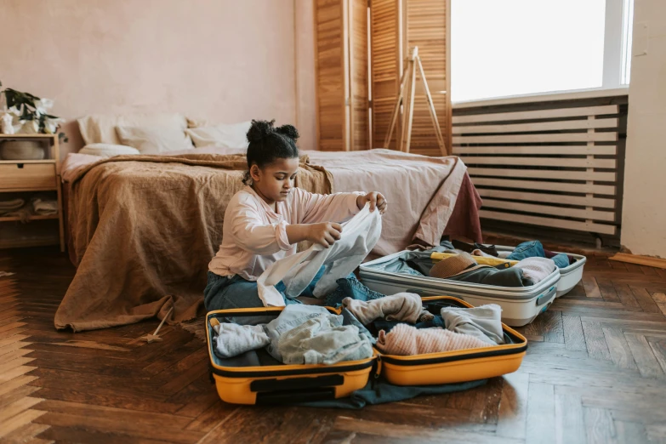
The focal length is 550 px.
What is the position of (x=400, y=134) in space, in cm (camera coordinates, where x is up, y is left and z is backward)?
(70, -54, -448)

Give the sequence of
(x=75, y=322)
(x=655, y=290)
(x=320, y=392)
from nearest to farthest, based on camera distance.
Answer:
1. (x=320, y=392)
2. (x=75, y=322)
3. (x=655, y=290)

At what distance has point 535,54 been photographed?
3736 millimetres

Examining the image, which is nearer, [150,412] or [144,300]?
[150,412]

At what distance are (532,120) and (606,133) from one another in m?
0.55

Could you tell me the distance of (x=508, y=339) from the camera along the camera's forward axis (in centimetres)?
153

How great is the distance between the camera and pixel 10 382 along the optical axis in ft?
4.92

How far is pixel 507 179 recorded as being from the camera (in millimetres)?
3785

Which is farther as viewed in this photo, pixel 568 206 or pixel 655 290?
pixel 568 206

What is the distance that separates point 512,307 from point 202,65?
343 cm

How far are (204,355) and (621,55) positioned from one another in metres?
2.92

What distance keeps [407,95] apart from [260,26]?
1463mm

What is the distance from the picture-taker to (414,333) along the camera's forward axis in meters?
1.43

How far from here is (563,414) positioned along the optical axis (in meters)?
1.29

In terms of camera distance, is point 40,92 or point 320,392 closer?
point 320,392

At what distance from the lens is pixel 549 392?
1.40 metres

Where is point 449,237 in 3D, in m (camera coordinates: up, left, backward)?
(-0.09, -0.63, -3.00)

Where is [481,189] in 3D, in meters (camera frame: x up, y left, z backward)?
(0.23, -1.07, -3.98)

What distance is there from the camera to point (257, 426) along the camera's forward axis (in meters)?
1.24

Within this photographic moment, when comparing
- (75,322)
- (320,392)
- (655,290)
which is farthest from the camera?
(655,290)

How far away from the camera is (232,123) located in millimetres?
4535

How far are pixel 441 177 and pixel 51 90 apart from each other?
8.80ft

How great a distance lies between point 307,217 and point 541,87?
245cm
